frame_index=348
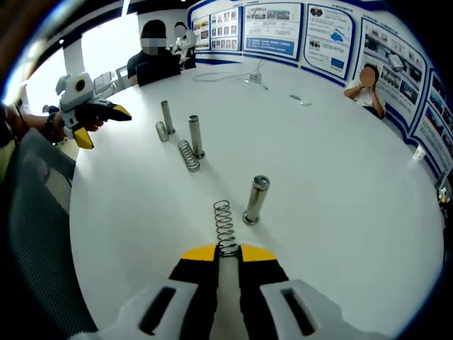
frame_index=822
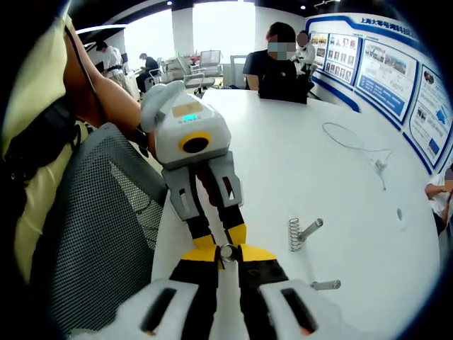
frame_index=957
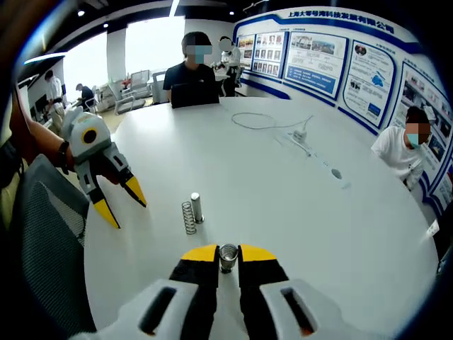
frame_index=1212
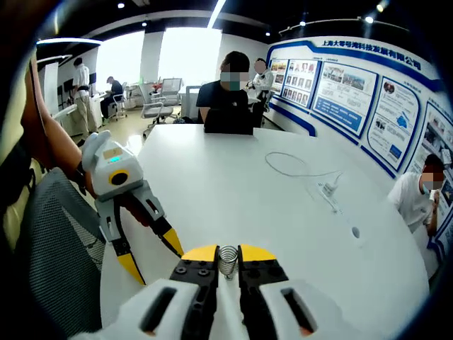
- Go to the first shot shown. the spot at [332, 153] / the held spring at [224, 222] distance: 8 in.
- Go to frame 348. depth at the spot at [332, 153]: 8 in.
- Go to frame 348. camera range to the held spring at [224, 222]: 5 in.
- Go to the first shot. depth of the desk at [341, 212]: 5 in.
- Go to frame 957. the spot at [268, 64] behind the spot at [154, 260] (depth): 91 in.
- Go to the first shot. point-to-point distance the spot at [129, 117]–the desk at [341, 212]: 14 in.
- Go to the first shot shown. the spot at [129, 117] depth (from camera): 8 in.
